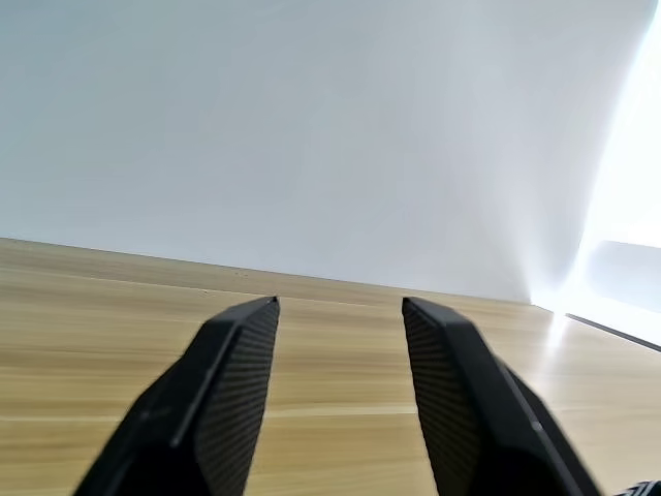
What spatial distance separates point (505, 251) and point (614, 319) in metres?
0.361

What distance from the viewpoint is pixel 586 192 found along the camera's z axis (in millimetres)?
866

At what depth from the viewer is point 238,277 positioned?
24.78 inches

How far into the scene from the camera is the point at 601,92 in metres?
0.801

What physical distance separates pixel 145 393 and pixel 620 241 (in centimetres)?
115.6

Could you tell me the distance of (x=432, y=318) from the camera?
0.078 metres

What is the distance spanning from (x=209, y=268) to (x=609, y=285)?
3.481ft

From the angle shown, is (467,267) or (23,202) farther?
(467,267)

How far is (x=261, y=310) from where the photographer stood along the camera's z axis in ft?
0.281

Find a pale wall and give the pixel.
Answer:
(331, 124)

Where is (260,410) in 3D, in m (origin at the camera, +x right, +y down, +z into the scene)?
(-0.020, 0.037, 0.082)

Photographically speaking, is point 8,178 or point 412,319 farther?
point 8,178

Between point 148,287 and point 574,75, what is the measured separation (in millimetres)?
1060

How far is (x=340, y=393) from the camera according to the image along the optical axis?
0.325 m

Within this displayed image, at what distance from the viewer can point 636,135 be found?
0.843m

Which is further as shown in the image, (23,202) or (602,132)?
(602,132)

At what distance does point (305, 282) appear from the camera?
0.688m

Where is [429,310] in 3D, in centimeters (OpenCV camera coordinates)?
(2.5, 1.1, 8.4)
